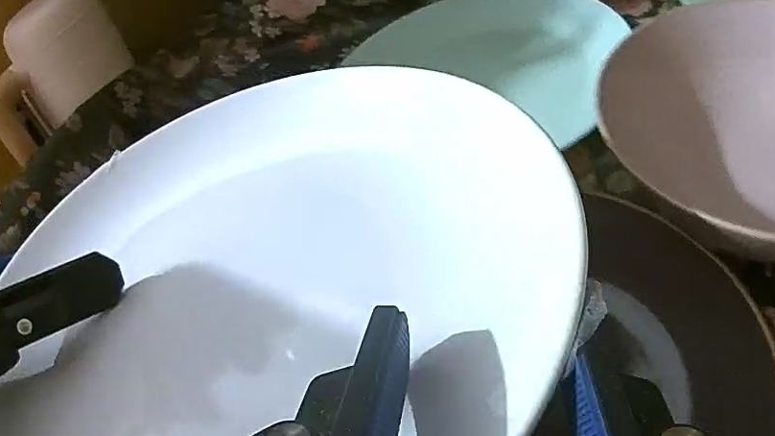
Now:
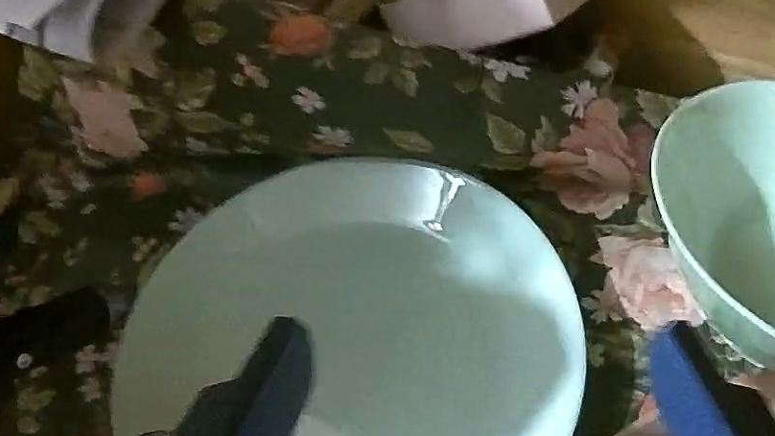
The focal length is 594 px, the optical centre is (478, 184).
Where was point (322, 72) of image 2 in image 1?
out of view
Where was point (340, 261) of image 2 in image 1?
[472, 45]
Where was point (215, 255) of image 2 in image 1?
[382, 54]
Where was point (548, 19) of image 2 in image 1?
out of view
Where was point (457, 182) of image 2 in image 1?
out of view
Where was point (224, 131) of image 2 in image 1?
out of view
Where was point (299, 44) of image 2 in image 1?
out of view
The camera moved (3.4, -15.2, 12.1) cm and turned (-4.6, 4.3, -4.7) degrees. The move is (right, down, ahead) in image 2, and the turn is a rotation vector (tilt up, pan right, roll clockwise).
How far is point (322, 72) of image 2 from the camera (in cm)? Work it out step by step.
Same point in image 1: out of view, so can't triangulate
Depth ≈ 21.0 cm
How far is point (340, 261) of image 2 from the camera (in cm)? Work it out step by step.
Same point in image 1: (472, 45)
Lens distortion: small
Without the rotation = (472, 45) rotated by (4.6, -4.3, 4.7) degrees = (440, -9)
Parallax in y = -9 − 261 = -270 px
Pixels from centre = -9 − 184 = -193 px
Depth = (focal length × move down − pixels from centre × move ahead) / parallax = (594 × (-15.2) − (-193) × 12.1) / (-270) = (-9028.8 − (-2335.3)) / (-270) = -6693.5 / (-270) = 24.8 cm
